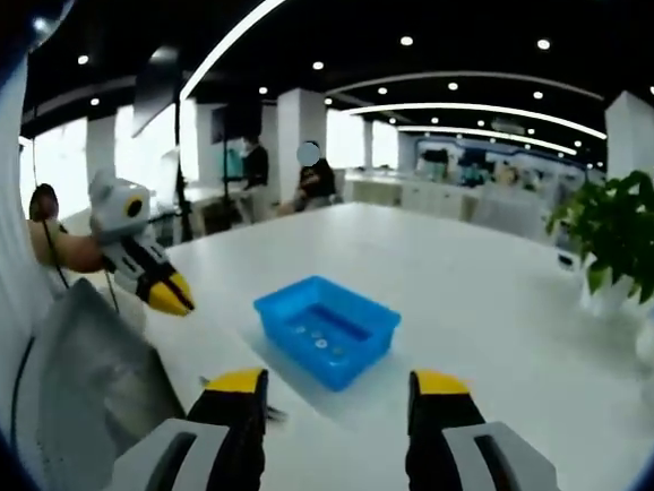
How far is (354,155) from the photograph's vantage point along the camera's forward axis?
520.4 cm

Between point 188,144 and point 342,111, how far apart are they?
3.246 m

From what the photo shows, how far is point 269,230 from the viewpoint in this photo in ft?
2.782

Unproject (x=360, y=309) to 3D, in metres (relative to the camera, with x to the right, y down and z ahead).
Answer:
(0.047, 0.091, 0.331)

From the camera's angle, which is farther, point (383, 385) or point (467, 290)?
point (467, 290)

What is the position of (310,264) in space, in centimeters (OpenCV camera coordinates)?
(-3.9, 4.4, 56.8)

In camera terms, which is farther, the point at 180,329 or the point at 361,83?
the point at 361,83

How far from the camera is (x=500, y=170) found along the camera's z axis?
3.832m

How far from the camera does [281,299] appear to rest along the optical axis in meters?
0.352

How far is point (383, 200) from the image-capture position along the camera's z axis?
3.367 metres

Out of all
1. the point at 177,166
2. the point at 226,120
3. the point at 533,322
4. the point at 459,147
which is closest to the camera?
the point at 533,322

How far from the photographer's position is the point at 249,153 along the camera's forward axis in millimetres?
2289

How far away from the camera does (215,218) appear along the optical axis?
2.482 metres

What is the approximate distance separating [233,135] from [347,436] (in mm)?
2054

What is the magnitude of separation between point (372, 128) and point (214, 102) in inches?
137.27

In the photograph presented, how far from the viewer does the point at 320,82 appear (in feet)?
11.184

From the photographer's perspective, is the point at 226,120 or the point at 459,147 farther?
the point at 459,147

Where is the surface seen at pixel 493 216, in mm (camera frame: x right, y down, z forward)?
(1084, -200, 1283)

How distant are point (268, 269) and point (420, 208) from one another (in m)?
2.412

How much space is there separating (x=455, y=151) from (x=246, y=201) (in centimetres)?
473.4

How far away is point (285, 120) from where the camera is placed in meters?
3.745

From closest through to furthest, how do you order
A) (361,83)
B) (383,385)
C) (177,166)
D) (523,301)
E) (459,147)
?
1. (383,385)
2. (523,301)
3. (177,166)
4. (361,83)
5. (459,147)

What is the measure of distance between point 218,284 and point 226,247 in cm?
24.2
